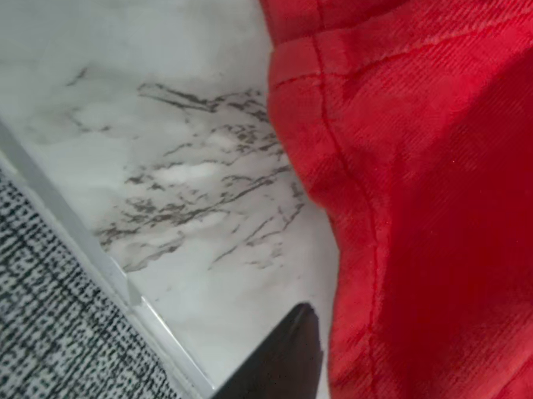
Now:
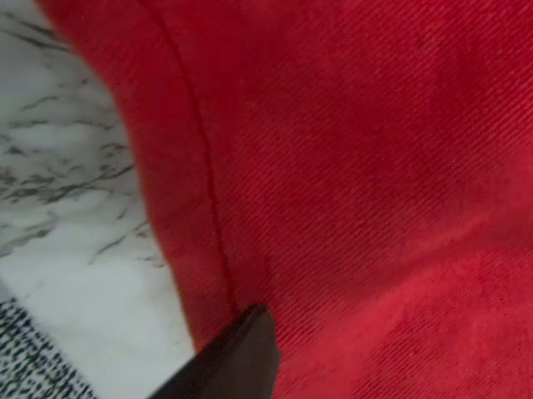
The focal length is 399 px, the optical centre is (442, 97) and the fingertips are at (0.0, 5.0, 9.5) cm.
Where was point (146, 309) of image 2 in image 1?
[250, 303]
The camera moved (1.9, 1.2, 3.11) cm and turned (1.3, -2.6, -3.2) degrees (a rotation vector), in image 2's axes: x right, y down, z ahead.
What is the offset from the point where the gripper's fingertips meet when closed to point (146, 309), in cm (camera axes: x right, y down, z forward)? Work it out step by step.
Match in image 1: (250, 303)
Lens distortion: small
Without the rotation = (250, 303) rotated by (-1.3, 2.6, 3.2) degrees = (259, 300)
Shift in x = 259 - 146 = 113 px
Pixels from centre = 259 - 442 = -183 px
Depth = (focal length * move right - pixels from centre * move ahead) / shift = (399 * 1.9 - (-183) * 3.11) / 113 = (758.1 - (-569.13)) / 113 = 1327.23 / 113 = 11.7 cm
Right of the camera ≈ -8.7 cm
Down from the camera ≈ 5.8 cm
Offset = (right, down, depth) - fingertips = (-8.7, 5.8, 11.7) - (0.0, 5.0, 9.5) = (-8.7, 0.8, 2.2) cm
Between the fingers? no
